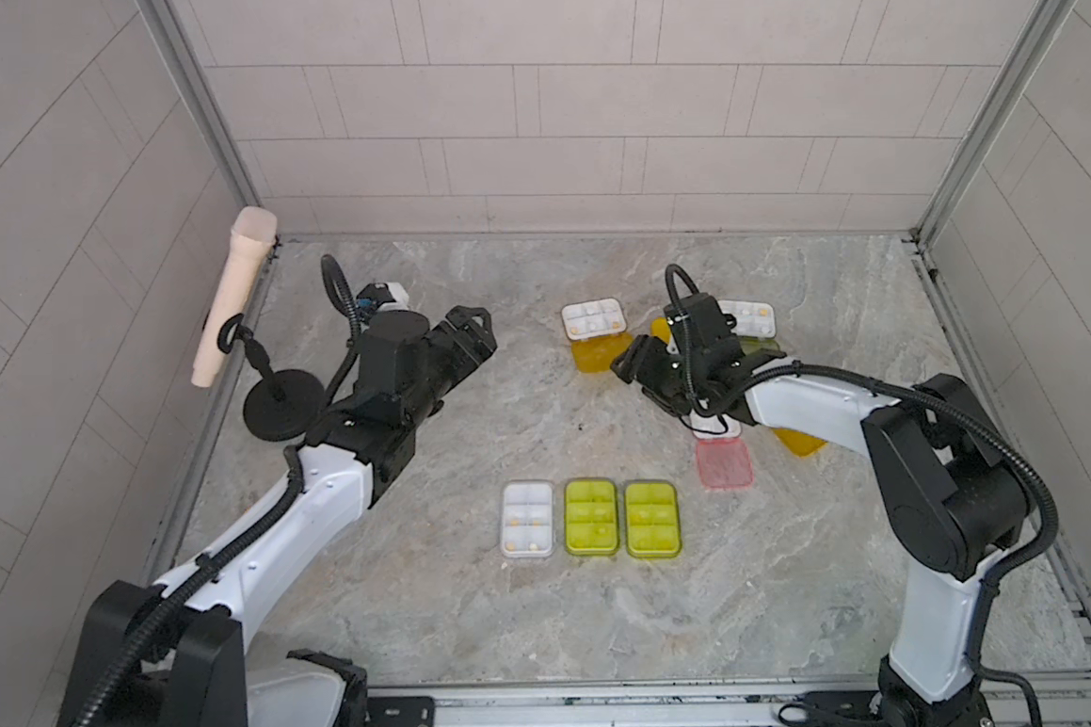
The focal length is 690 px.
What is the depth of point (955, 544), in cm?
49.7
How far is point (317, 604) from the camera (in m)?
0.828
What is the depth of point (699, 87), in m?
1.048
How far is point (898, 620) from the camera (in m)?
0.823
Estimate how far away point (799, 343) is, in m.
1.086
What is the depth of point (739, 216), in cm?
125.1
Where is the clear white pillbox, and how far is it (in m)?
(526, 502), 0.898 m
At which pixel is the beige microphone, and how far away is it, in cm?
(254, 229), 79.4 cm
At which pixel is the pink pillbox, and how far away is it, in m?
(722, 462), 0.954 m
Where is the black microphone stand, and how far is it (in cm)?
(280, 406), 98.7 cm
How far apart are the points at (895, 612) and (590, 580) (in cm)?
36.5
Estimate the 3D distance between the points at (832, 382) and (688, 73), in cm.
57.8
